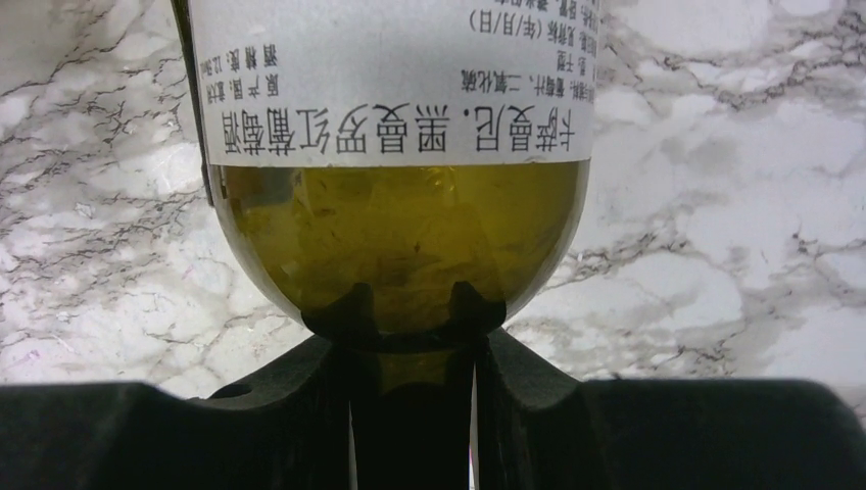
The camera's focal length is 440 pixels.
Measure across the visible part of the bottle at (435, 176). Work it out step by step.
Actual span ~ 7.8 cm
Opposite edges: (208, 176), (586, 176)
Span in the image = 586 - 208 = 378 px
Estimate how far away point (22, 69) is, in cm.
23.4
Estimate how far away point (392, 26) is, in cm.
6.9
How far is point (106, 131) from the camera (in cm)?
24.1
